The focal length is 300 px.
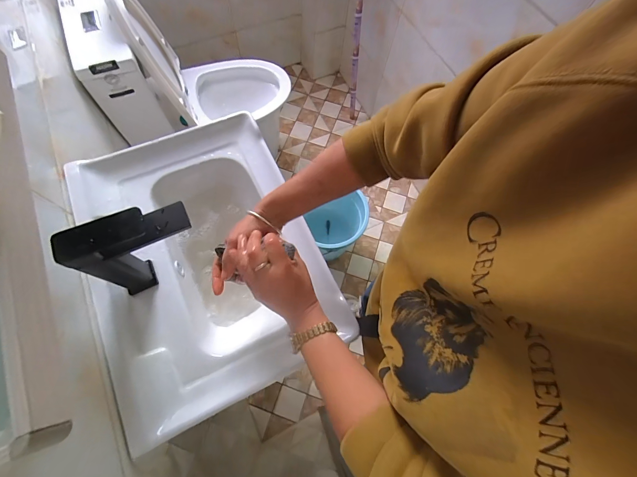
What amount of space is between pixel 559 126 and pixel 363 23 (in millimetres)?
1419

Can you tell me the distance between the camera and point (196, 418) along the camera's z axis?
44.2 cm

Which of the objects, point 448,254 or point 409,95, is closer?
point 448,254

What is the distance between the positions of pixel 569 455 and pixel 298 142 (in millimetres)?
1661

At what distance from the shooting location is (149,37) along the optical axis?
3.299 ft

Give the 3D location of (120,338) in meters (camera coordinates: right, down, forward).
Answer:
(-0.307, 0.155, 0.473)

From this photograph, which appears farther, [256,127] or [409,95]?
[256,127]

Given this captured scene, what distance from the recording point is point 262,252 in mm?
388

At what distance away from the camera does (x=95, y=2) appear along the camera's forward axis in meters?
0.853

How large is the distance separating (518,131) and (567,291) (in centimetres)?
10.1

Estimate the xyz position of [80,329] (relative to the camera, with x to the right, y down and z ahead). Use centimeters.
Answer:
(-34.6, 13.3, 44.3)

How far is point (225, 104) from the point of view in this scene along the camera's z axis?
1.406m

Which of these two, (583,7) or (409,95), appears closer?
(409,95)

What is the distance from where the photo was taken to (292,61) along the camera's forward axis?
179.1 cm

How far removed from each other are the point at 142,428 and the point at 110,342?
13.4cm

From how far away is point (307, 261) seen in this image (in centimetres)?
54.5

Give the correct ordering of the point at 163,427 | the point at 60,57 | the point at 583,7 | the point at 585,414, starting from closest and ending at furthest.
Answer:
the point at 585,414
the point at 163,427
the point at 583,7
the point at 60,57

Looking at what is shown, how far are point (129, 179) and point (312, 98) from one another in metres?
1.378

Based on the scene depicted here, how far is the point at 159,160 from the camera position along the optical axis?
23.89 inches

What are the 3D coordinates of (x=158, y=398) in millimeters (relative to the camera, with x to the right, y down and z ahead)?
(-238, 237, 455)

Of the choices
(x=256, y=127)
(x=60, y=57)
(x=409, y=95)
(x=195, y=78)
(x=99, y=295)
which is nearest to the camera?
(x=409, y=95)

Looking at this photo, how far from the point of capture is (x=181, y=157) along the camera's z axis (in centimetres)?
61.5

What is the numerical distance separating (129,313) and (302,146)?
129.9 centimetres
